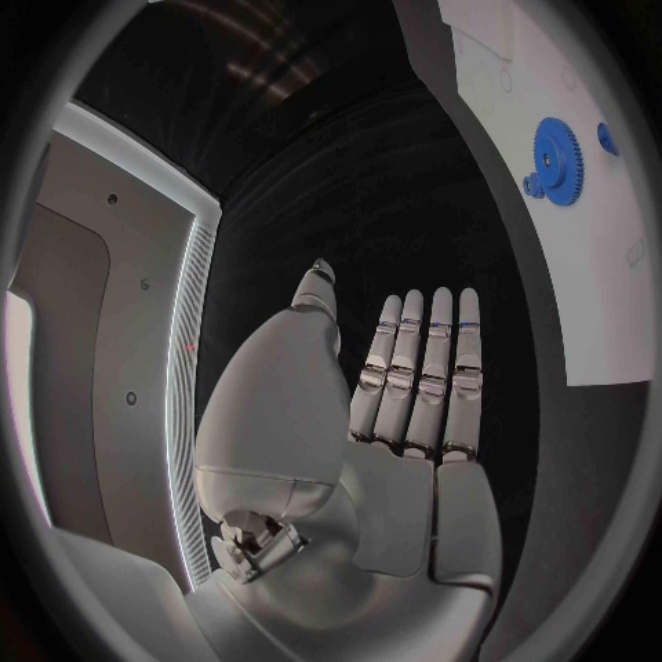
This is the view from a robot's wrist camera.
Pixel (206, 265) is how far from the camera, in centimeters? 121.6 centimeters
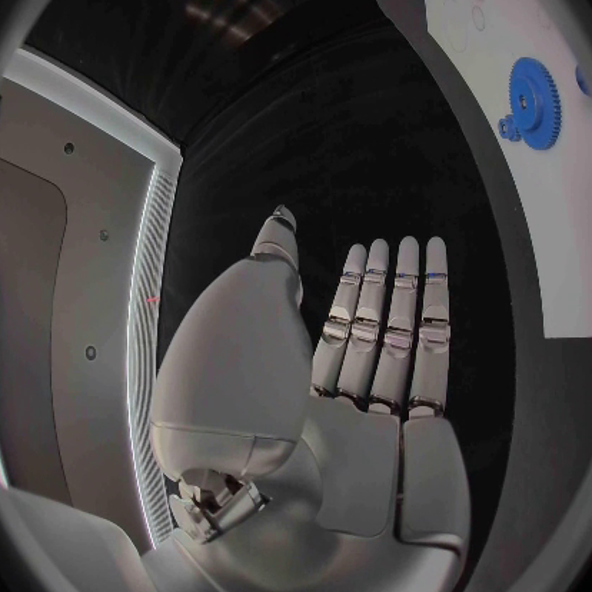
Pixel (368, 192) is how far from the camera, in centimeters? 49.6 centimeters
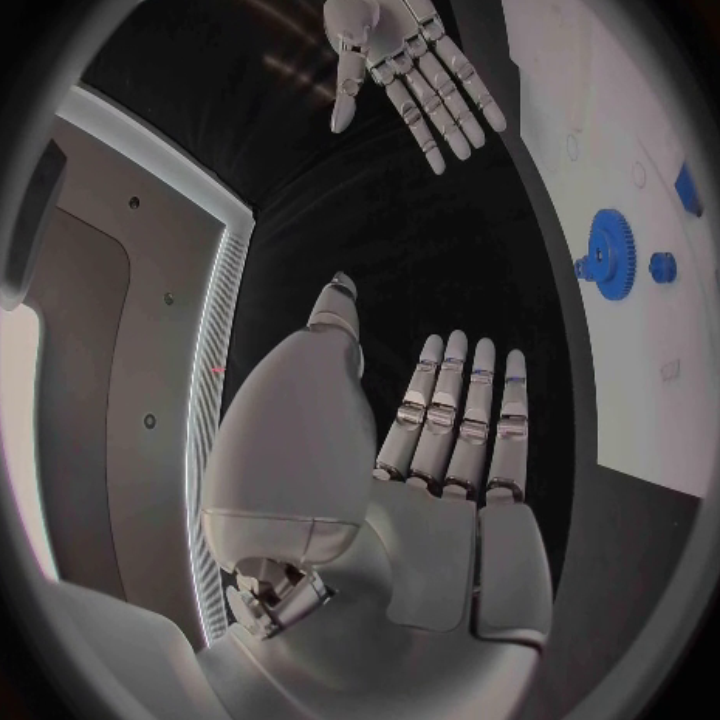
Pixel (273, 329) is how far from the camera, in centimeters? 96.8 centimeters
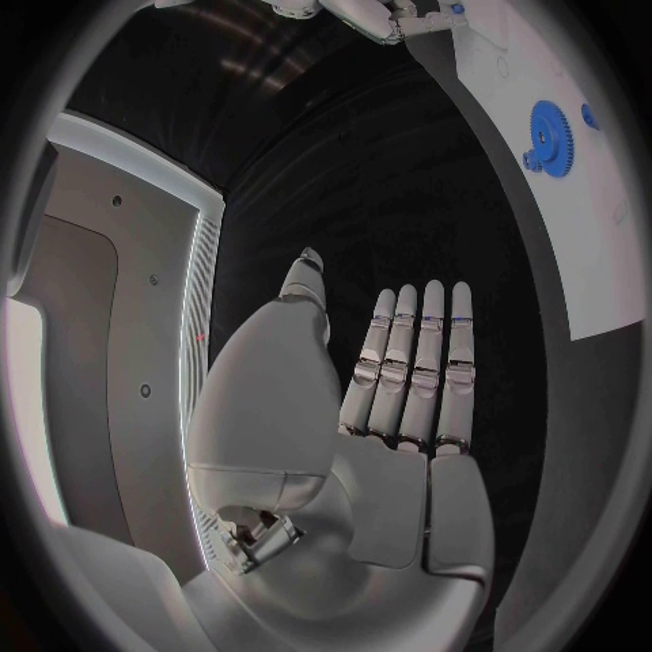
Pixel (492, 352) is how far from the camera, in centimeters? 34.7 centimeters
